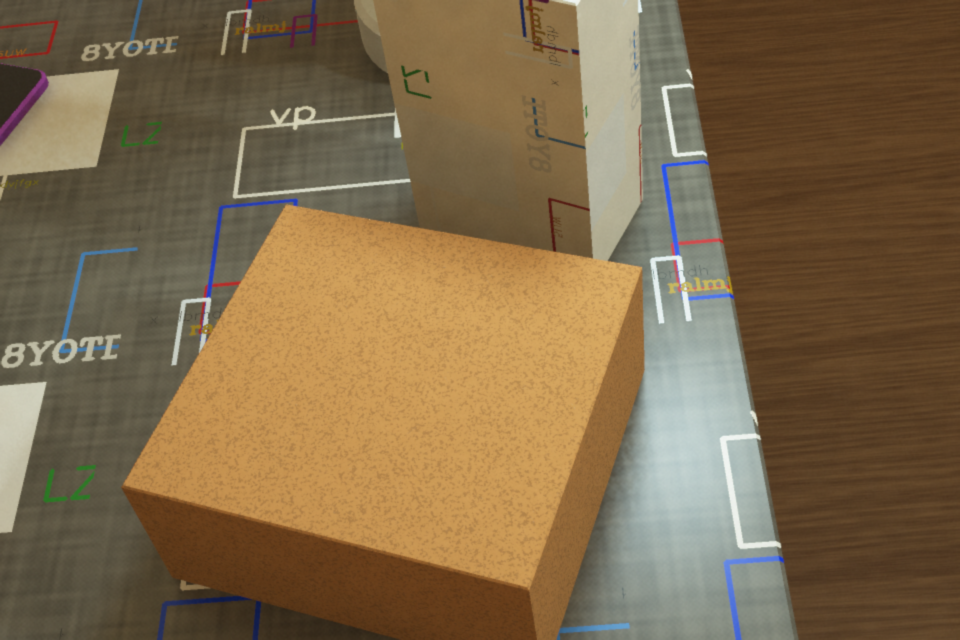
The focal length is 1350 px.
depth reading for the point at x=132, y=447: 63.7 centimetres
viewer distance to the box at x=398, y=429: 53.6 centimetres
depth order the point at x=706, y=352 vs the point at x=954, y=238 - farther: The point at x=954, y=238
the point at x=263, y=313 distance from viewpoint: 58.3 centimetres
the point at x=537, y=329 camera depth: 56.1 centimetres
